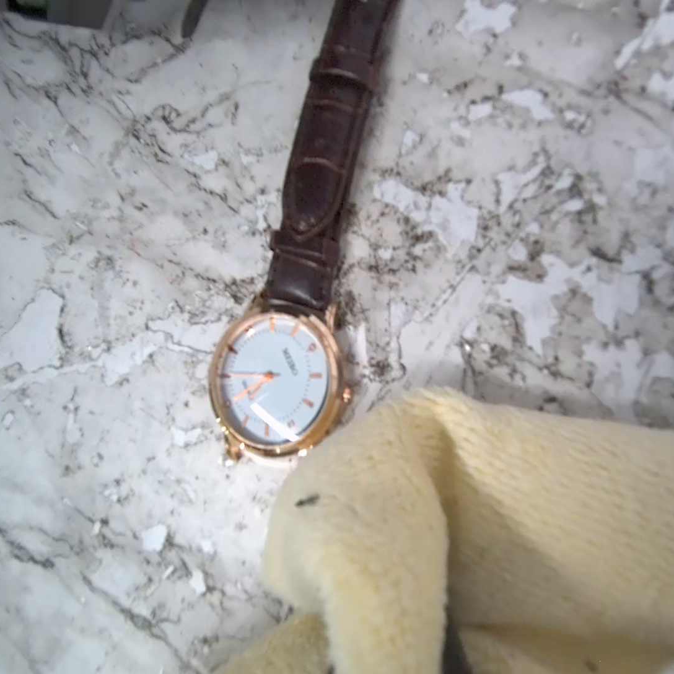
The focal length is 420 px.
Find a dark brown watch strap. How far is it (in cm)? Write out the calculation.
Position in the image: (343, 78)
Edges: (294, 143), (356, 157)
Apparent size = sqrt((356 - 294)**2 + (157 - 143)**2) = 64 px
Real size ~ 1.8 cm
Distance = focal length * real size / apparent size = 420 * 1.8 / 64 = 11.8 cm
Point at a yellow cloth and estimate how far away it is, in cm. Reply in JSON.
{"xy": [595, 502], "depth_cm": 9.0}
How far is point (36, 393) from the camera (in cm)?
13.4
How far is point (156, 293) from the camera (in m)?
0.13
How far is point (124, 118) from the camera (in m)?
0.14
